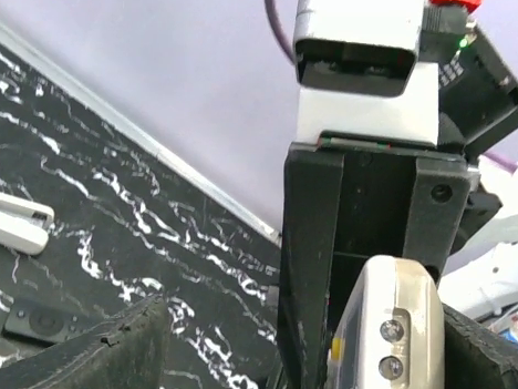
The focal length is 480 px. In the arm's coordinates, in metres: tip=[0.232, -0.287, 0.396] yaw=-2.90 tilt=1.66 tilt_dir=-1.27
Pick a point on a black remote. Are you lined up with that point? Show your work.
Black remote: pixel (40, 323)
Where the gripper would land if lowered vertically: below the image
Error right in the image: about -0.043 m
Error up in the image: about 0.194 m
Image right, in the arm's axes = (cos(yaw), sin(yaw)) = (cos(-2.90), sin(-2.90)) = (-0.971, -0.239)
Image up, in the arm's axes = (-sin(yaw), cos(yaw)) = (0.239, -0.971)
Move = error right * image right + error up * image up = -0.043 * (-0.971, -0.239) + 0.194 * (0.239, -0.971) = (0.088, -0.178) m
New position = tip + move = (0.232, -0.287) + (0.088, -0.178) = (0.320, -0.465) m
Length of the move = sqrt(0.088^2 + (-0.178)^2) = 0.199 m
Lined up (within 0.02 m)? 0.199 >= 0.02, so no
